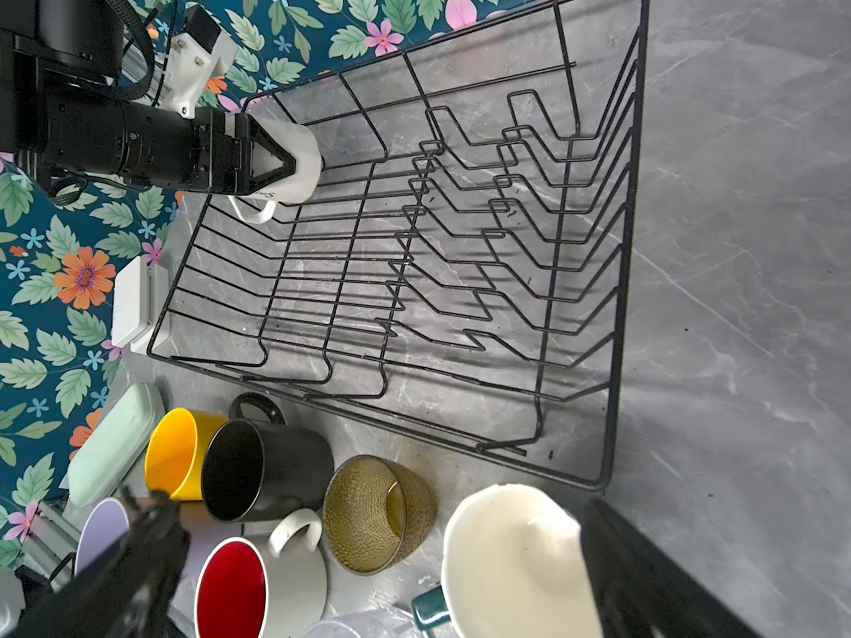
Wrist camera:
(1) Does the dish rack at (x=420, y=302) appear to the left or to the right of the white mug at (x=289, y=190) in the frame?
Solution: Right.
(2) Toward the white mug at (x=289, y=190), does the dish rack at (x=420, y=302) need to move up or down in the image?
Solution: Up.
